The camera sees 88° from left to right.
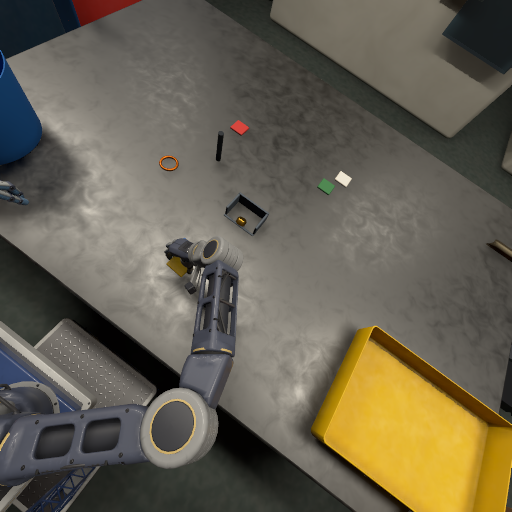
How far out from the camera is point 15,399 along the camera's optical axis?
503 mm

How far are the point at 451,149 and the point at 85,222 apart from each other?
341.3 cm

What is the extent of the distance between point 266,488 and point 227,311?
1425 mm

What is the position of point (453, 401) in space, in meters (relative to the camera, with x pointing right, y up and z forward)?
(0.651, -0.479, 0.868)

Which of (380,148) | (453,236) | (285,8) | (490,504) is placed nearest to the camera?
(490,504)

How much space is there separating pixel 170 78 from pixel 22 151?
645 millimetres

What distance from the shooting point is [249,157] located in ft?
3.52

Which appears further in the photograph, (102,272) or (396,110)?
(396,110)

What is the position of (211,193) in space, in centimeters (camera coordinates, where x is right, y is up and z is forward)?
(-16.4, 23.1, 97.3)

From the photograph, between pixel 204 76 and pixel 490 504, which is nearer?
pixel 490 504

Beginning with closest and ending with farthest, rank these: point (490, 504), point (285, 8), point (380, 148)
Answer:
point (490, 504) < point (380, 148) < point (285, 8)

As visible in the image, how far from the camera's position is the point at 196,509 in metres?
1.30

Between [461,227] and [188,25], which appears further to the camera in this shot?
[188,25]

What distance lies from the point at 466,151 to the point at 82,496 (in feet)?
13.53

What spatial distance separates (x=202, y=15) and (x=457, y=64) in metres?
2.34

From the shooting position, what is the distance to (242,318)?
0.83m

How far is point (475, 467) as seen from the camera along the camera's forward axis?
0.81 m

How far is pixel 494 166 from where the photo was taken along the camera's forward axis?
2837mm

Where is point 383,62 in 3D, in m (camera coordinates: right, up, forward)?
(1.274, 1.933, 2.633)

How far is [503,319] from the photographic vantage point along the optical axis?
104.1 cm

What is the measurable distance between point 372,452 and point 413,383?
254mm

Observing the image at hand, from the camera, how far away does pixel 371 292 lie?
0.96 m

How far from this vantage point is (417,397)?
84.8 cm
